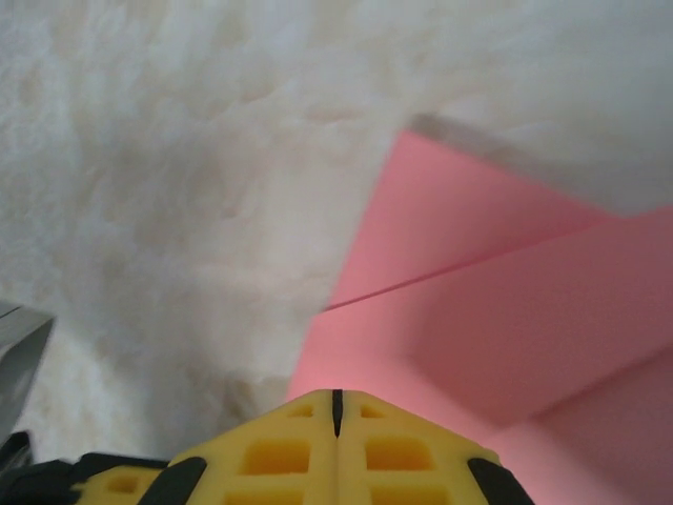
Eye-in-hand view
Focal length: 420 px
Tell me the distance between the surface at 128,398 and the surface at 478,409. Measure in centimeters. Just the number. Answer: 19.5
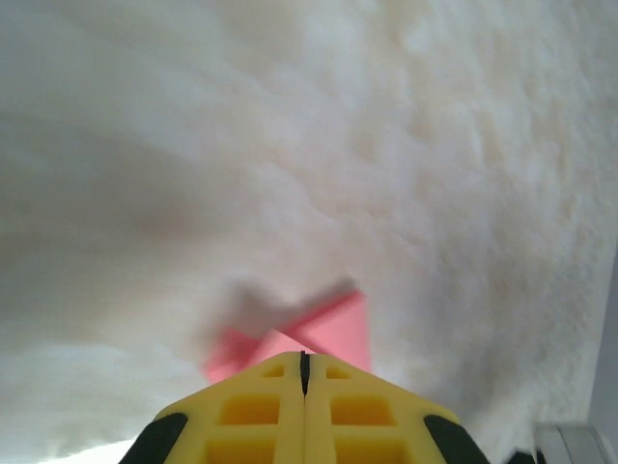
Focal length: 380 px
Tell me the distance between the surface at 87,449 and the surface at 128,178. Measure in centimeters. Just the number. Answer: 7.9
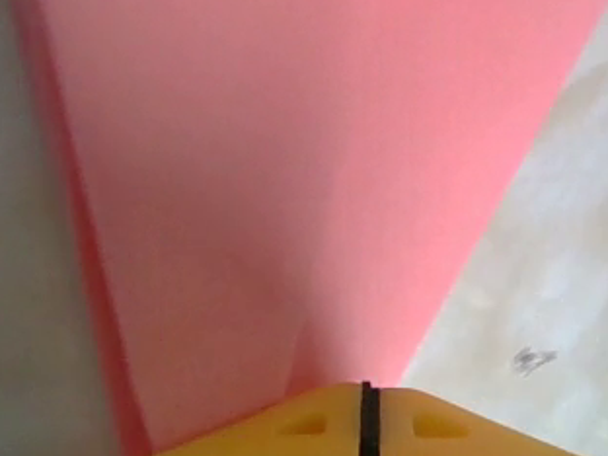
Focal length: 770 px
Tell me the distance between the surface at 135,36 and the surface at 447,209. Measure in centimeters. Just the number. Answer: 5.1
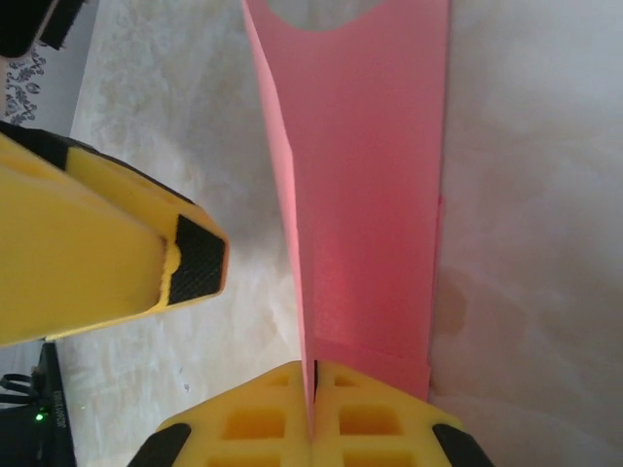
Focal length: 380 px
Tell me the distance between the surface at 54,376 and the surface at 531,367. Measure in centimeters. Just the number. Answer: 43.7
